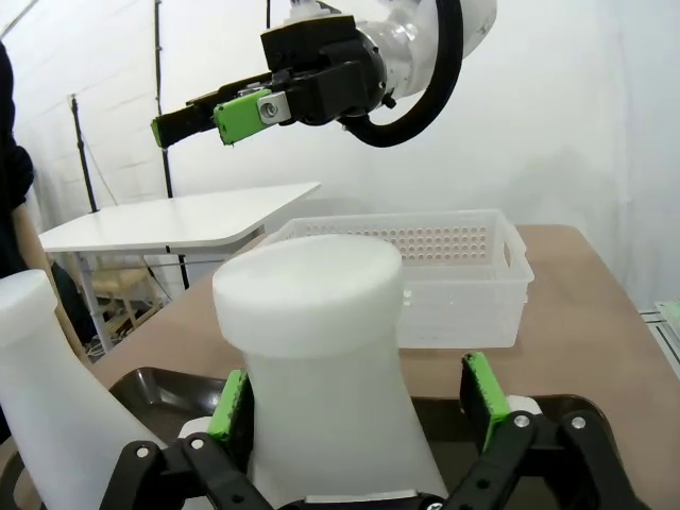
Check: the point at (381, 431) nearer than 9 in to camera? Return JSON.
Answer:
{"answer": true}
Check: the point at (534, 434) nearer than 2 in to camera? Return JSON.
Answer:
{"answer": false}
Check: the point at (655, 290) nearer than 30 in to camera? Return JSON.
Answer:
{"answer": false}
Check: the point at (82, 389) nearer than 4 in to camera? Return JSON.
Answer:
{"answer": false}
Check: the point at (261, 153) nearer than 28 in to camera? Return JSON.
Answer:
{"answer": false}
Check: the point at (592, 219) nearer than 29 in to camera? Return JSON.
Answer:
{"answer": false}
